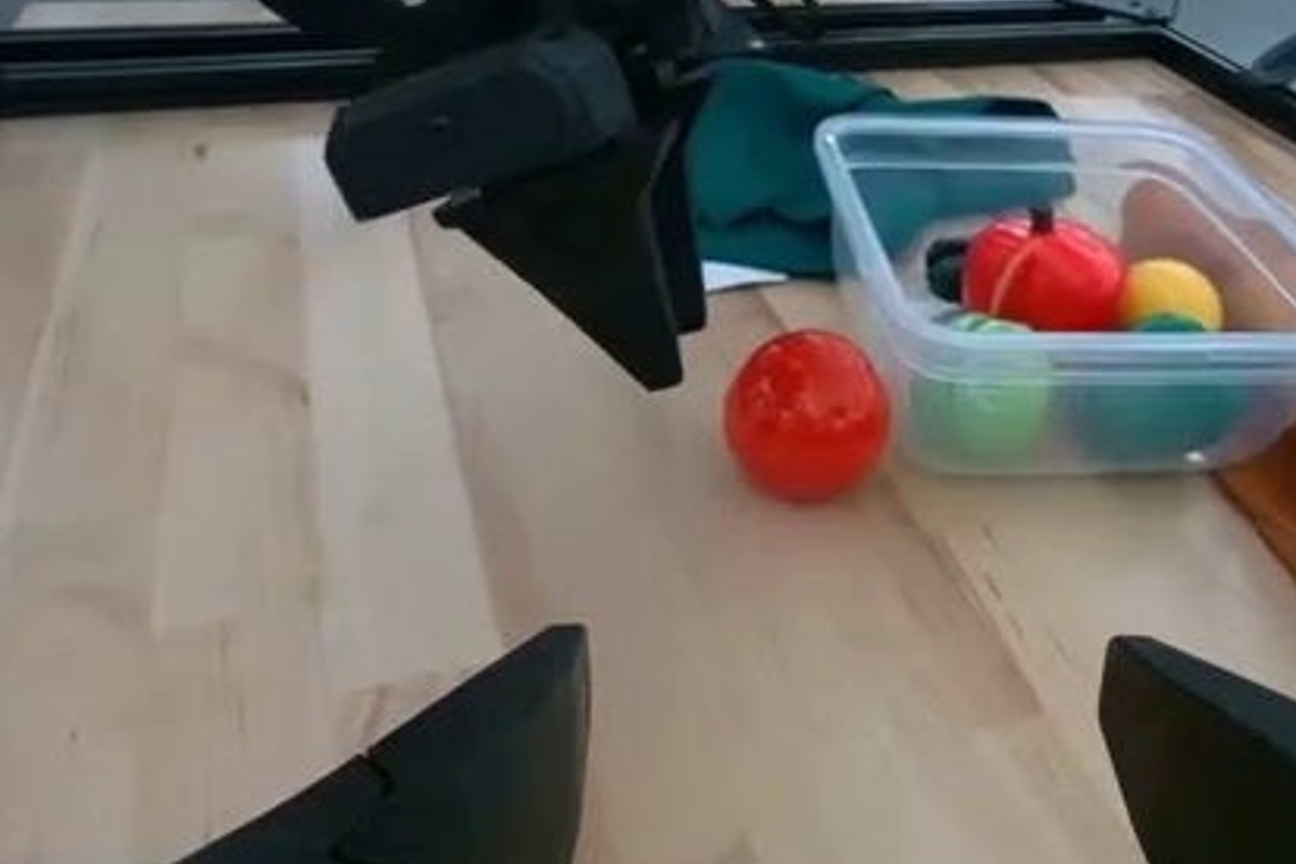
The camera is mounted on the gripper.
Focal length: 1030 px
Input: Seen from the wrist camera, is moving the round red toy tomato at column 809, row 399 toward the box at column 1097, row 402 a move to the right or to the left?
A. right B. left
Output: A. right
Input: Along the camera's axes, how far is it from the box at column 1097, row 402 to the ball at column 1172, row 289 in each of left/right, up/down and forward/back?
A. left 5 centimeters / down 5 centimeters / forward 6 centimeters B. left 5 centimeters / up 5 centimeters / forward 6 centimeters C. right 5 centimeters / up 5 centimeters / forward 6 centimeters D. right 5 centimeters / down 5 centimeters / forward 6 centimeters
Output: C. right 5 centimeters / up 5 centimeters / forward 6 centimeters
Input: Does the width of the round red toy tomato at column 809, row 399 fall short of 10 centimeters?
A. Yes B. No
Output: A. Yes
